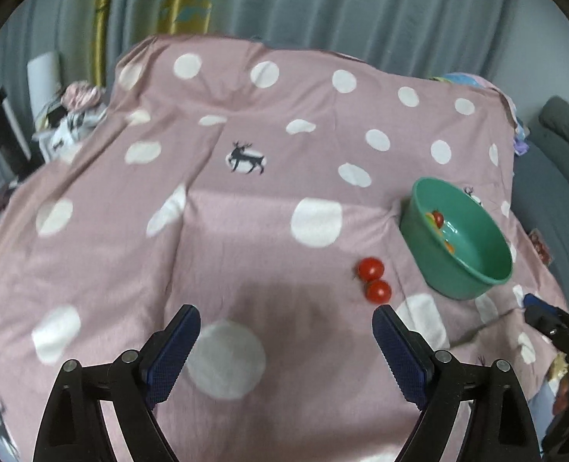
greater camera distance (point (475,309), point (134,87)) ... Point (134,87).
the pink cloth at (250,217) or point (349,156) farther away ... Point (349,156).
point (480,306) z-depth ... 10.3 inches.
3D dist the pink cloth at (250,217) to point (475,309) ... 13.8 inches.
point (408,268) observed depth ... 10.0 inches.
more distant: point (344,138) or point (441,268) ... Point (344,138).
